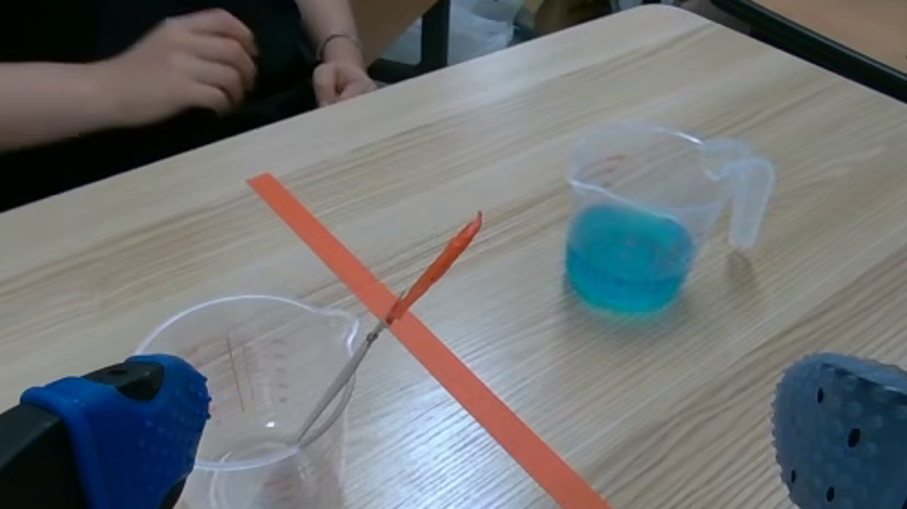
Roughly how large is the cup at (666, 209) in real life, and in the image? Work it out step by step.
Actual span ≈ 11.0 cm
Edge pixels: (651, 312), (679, 131)
Apparent span = √((679 − 651)² + (312 − 131)²) = 183 px
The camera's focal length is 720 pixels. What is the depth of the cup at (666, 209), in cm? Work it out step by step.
Depth = focal length × actual span / apparent span = 720 × 11.0 / 183 = 43.3 cm
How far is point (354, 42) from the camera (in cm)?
84.7
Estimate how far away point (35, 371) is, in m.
0.405
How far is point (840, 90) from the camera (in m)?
0.663
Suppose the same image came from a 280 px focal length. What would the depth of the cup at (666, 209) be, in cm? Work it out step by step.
Depth = focal length × actual span / apparent span = 280 × 11.0 / 183 = 16.8 cm
